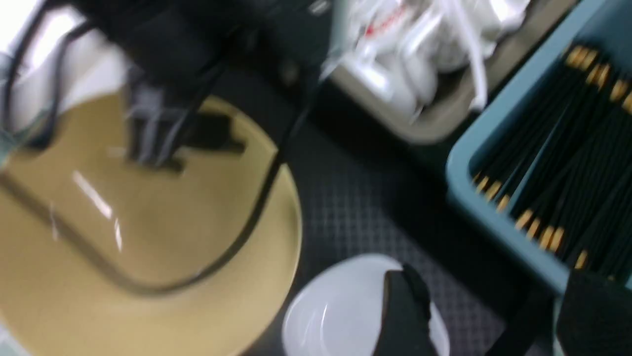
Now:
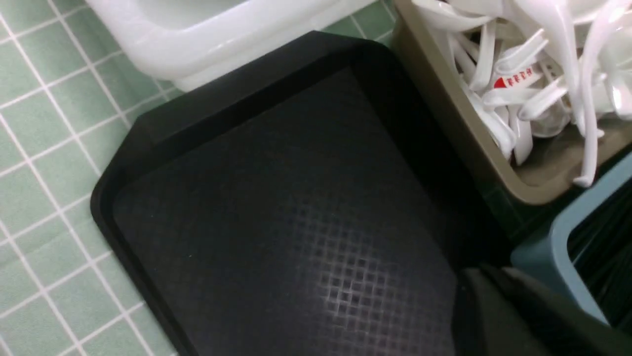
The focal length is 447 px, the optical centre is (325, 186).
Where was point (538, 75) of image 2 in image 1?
[412, 9]
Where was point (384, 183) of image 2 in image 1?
[305, 162]
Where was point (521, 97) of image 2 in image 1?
[394, 39]
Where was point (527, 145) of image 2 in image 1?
[429, 83]
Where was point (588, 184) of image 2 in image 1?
[480, 108]
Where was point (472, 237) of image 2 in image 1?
[407, 189]
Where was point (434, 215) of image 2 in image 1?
[363, 178]
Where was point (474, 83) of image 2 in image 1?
[347, 40]
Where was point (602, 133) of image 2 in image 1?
[491, 48]
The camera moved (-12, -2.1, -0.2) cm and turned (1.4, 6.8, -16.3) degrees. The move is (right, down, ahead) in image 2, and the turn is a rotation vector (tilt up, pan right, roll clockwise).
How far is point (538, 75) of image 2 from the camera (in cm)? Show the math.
Match in image 1: (412, 9)
Lens distortion: small
Without the rotation = (412, 9) rotated by (-1.4, -6.8, 16.3) degrees = (401, 48)
Parallax in x = 401 − 538 = -137 px
Pixels from centre = 401 − 325 = 76 px
Depth = (focal length × move right − pixels from centre × move ahead) ÷ parallax = (447 × (-12) − 76 × (-0.2)) ÷ (-137) = (-5364 − (-15.2)) ÷ (-137) = -5348.8 ÷ (-137) = 39.0 cm
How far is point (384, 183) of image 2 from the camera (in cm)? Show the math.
Match in image 1: (305, 162)
Lens distortion: small
Without the rotation = (305, 162) rotated by (-1.4, -6.8, 16.3) degrees = (258, 160)
Parallax in x = 258 − 384 = -126 px
Pixels from centre = 258 − 325 = -67 px
Depth = (focal length × move right − pixels from centre × move ahead) ÷ parallax = (447 × (-12) − (-67) × (-0.2)) ÷ (-126) = (-5364 − 13.4) ÷ (-126) = -5377.4 ÷ (-126) = 42.7 cm
